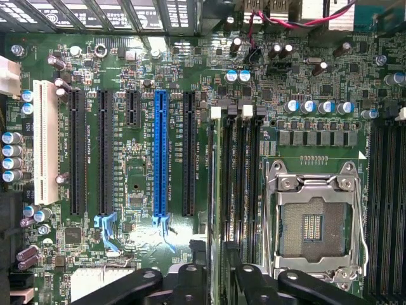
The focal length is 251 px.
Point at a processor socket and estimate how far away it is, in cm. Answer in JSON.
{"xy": [314, 221], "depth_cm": 19.3}
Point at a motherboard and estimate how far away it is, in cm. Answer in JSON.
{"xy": [133, 185], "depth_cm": 19.0}
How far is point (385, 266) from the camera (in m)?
0.196
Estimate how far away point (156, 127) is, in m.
0.180
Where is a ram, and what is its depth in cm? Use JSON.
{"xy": [218, 190], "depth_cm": 19.0}
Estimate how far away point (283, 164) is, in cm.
19.2
